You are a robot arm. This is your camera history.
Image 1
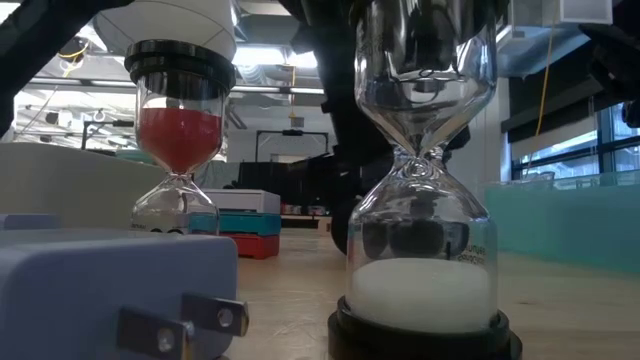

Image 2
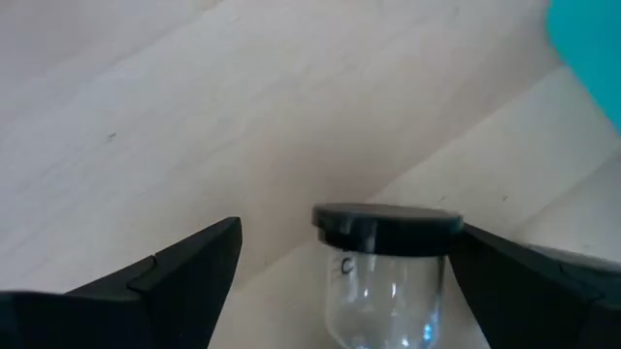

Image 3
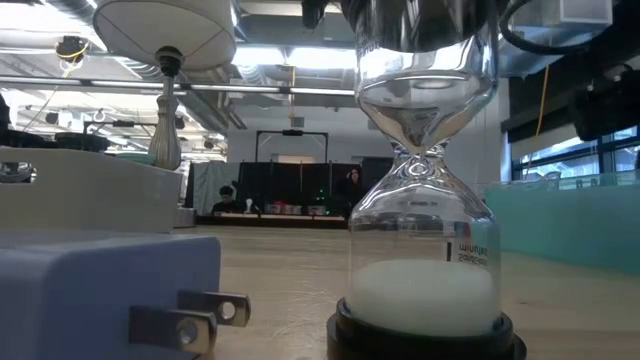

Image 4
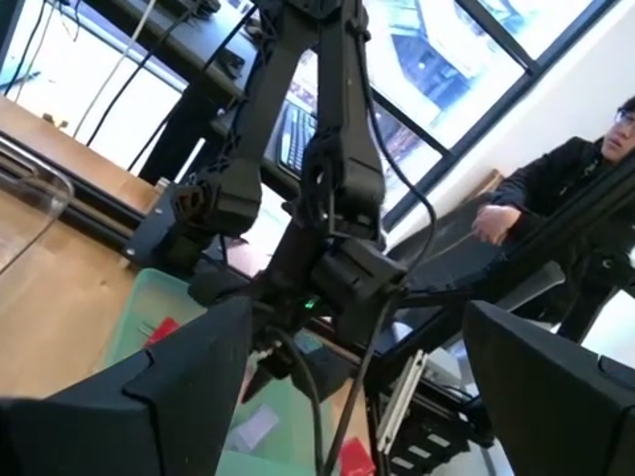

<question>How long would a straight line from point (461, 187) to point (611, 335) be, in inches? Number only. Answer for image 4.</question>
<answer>55.8</answer>
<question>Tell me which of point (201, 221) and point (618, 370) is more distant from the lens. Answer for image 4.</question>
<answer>point (201, 221)</answer>
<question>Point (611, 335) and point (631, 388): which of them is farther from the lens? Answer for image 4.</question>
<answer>point (611, 335)</answer>
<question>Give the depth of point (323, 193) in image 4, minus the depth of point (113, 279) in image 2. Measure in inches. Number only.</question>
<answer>12.0</answer>
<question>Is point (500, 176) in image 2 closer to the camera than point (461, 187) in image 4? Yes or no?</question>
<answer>Yes.</answer>
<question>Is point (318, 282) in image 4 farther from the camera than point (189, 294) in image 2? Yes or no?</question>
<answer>Yes.</answer>
